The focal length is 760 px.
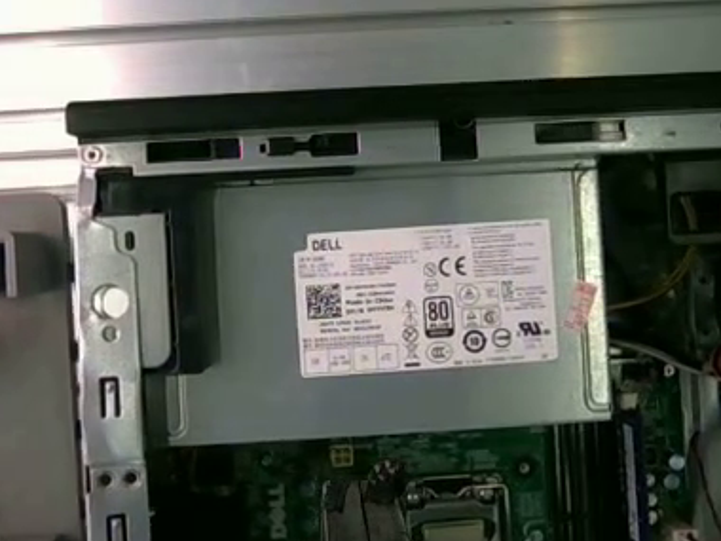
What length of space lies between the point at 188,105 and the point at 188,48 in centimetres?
18.3

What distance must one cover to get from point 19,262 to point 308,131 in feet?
0.607

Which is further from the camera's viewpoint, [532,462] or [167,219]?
[532,462]

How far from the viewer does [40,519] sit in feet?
1.213

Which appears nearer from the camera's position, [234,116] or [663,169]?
[234,116]

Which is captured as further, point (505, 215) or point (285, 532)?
point (285, 532)

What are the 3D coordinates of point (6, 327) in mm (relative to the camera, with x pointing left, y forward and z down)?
(176, 365, 28)

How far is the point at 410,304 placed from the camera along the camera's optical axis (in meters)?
0.227

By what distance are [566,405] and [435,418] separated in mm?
40

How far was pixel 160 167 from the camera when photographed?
209mm

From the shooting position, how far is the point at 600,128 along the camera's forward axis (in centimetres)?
22.1

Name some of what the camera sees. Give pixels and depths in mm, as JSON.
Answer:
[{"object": "blue-edged stick", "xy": [632, 481], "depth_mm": 359}]

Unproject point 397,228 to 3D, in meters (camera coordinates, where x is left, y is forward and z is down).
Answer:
(-0.011, 0.225, -0.013)

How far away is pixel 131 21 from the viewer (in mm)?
369

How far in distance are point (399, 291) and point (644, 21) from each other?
0.254 metres

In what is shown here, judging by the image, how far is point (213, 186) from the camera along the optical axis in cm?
22.0

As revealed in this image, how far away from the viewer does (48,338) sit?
1.206 ft

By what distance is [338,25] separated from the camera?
379mm
